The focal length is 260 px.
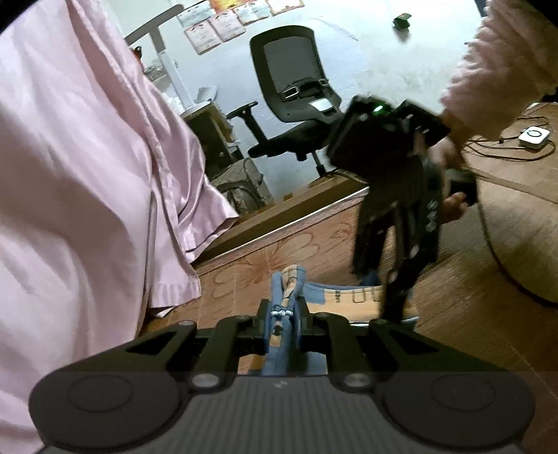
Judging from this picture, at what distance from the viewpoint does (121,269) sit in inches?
13.30

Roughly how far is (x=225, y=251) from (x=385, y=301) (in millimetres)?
427

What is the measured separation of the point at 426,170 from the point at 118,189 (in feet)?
1.275

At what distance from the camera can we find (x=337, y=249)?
1.234 ft

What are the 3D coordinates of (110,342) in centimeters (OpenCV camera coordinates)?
(-27.6, 16.4, 32.0)

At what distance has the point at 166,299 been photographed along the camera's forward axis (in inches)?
16.83

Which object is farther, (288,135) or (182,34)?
(182,34)

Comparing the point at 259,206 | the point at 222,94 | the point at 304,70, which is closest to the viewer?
the point at 259,206

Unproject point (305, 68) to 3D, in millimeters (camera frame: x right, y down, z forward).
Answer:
(92, -777, 1015)

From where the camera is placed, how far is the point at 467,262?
0.226 m

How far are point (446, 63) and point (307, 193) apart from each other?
1838 millimetres

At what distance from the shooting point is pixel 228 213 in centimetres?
55.5

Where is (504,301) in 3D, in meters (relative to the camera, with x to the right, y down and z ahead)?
(0.193, 0.056, 0.164)

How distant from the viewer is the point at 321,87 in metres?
1.063

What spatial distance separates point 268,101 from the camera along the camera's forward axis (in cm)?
100.5

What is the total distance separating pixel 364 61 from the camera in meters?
1.443

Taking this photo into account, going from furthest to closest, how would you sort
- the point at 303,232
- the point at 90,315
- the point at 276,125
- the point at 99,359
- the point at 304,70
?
1. the point at 276,125
2. the point at 304,70
3. the point at 303,232
4. the point at 90,315
5. the point at 99,359

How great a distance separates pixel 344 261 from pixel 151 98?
2.115ft

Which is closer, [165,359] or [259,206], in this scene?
[165,359]

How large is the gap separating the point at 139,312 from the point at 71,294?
11.8cm

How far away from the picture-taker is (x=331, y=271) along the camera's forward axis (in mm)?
337

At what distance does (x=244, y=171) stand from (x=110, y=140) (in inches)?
13.74

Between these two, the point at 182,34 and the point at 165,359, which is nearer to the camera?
the point at 165,359
